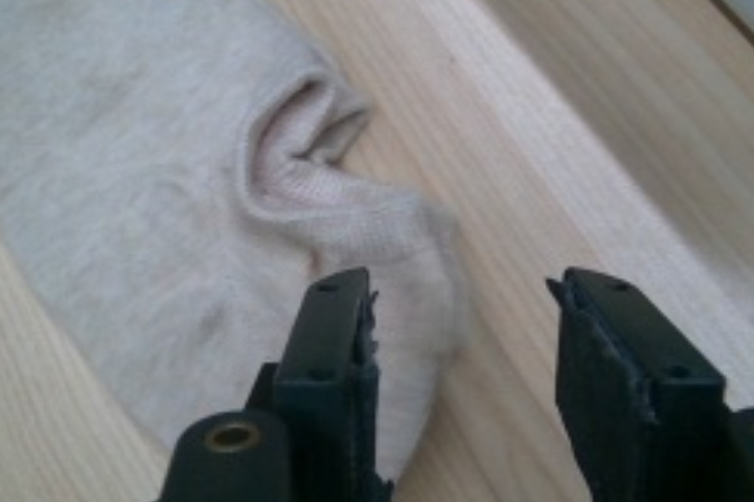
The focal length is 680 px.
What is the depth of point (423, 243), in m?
0.151
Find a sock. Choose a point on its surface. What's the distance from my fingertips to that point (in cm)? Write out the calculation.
Where the fingertips would meet: pixel (461, 314), depth ≈ 11.2 cm
Sock: pixel (147, 116), depth ≈ 16.7 cm
Forward = object depth − fingertip depth = 16.7 − 11.2 = 5.5 cm
Right of the fingertips ≈ -7.3 cm
Down from the fingertips ≈ -4.6 cm
Total distance = √(forward² + right² + down²) = √(5.5² + (-7.3)² + (-4.6)²) = 10.2 cm
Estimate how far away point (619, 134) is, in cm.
15.9
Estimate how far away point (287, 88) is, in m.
0.155
